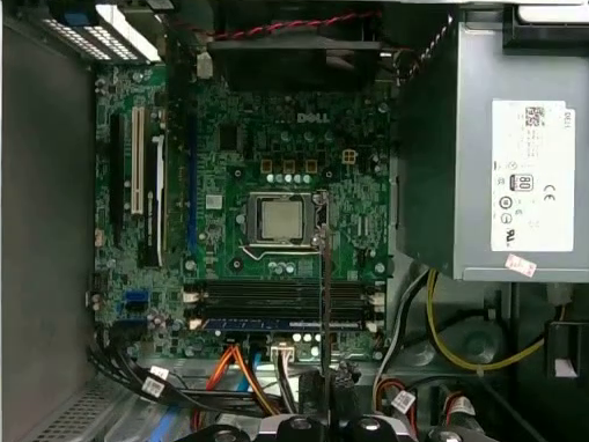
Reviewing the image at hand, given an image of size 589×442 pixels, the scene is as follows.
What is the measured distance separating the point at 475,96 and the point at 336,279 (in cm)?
19.3

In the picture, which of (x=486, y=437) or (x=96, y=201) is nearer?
(x=486, y=437)

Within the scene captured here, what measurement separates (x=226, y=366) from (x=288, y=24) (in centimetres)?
25.0

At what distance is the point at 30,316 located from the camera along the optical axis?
300mm

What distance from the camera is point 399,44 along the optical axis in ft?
0.94

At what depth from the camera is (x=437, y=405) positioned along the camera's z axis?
15.20 inches

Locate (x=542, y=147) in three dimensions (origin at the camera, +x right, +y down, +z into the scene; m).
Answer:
(0.128, -0.038, 0.232)

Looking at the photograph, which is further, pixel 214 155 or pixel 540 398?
pixel 214 155

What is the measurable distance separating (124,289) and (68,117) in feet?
0.47

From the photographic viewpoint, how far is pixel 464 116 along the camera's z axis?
0.765 ft

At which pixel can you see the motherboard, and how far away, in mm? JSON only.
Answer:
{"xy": [230, 104], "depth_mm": 376}

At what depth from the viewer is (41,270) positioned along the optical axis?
12.18 inches

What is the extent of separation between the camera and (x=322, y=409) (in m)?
0.14

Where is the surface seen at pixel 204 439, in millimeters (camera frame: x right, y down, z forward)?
(-21, 51, 107)

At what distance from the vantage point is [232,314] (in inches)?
14.72

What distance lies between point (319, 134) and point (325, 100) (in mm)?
29

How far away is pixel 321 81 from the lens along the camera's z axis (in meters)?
0.29

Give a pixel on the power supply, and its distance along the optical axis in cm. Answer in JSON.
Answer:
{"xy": [450, 162], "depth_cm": 24.4}

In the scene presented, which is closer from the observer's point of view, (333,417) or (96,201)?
(333,417)
